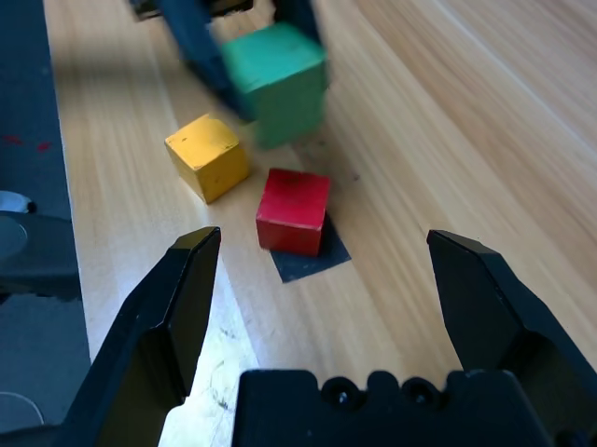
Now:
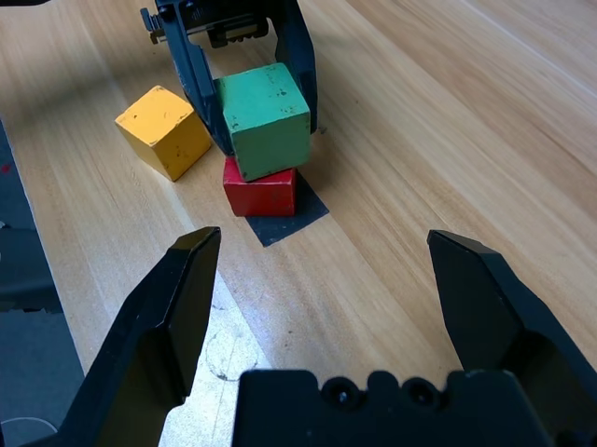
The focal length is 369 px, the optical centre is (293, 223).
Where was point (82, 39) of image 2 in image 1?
[145, 54]
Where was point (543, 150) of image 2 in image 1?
[569, 233]
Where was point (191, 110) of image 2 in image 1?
[237, 142]
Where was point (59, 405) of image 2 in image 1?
[47, 389]
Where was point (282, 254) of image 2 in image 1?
[299, 293]
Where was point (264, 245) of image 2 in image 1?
[283, 281]
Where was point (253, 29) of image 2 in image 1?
hidden
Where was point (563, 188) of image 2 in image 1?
[585, 275]
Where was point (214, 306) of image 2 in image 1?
[226, 333]
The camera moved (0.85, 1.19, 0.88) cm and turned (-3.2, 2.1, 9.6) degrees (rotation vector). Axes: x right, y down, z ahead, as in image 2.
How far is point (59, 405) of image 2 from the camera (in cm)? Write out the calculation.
In image 1: (47, 389)
Lens distortion: small
Corrected for the turn = (47, 389) rotated by (3.2, -2.1, -9.6) degrees = (64, 408)
Parallax in x = 64 - 59 = 5 px, too small to triangulate
Depth by eye ≈ 90.5 cm
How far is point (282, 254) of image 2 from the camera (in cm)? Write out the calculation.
In image 1: (299, 293)
Lens distortion: small
Corrected for the turn = (299, 293) rotated by (3.2, -2.1, -9.6) degrees = (295, 271)
Parallax in y = 271 - 254 = 17 px
Pixels from centre = 271 - 223 = 48 px
Depth = (focal length * move down - pixels from centre * move ahead) / parallax = (369 * 1.19 - 48 * 0.88) / 17 = (439.11 - 42.24) / 17 = 396.87 / 17 = 23.3 cm
